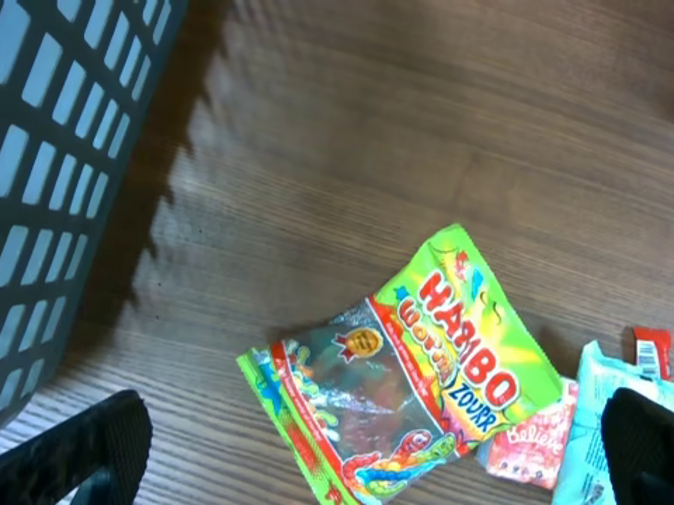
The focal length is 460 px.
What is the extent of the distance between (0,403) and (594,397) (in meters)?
0.347

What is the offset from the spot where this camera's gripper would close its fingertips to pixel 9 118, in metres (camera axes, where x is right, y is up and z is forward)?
(-0.126, 0.082, 0.080)

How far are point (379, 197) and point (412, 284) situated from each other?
0.227ft

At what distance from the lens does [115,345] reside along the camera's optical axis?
1.044 feet

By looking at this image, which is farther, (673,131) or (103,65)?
(673,131)

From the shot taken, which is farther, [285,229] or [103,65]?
[285,229]

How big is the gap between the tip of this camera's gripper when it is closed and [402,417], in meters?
0.199

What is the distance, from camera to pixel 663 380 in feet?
0.999

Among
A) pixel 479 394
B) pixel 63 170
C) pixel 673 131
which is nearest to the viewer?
pixel 63 170

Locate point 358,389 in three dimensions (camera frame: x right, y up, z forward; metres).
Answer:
(0.014, -0.085, 0.283)

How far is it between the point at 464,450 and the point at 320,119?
247mm

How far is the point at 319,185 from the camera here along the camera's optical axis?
1.077ft

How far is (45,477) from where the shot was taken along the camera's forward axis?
0.233ft

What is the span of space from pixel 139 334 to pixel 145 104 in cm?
15.2

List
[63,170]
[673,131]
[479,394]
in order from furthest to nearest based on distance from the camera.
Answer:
[673,131]
[479,394]
[63,170]

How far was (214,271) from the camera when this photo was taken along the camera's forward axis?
12.71 inches

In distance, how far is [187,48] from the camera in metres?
0.332

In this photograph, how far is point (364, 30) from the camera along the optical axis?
1.103 ft

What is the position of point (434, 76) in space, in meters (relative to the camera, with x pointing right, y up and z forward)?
(0.073, 0.132, 0.336)

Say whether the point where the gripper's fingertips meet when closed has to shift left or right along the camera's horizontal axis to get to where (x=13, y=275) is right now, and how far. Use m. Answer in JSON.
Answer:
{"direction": "left", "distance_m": 0.149}

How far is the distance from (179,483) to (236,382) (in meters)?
0.076

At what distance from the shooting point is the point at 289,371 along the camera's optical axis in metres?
0.294

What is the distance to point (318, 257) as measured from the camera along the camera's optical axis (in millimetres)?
325

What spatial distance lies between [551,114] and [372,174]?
14.8cm

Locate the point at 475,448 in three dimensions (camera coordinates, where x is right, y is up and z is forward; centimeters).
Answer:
(10.0, -14.2, 32.1)

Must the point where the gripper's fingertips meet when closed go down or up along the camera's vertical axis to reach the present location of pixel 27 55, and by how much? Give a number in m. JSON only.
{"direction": "up", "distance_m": 0.105}

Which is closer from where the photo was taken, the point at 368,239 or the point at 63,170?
the point at 63,170
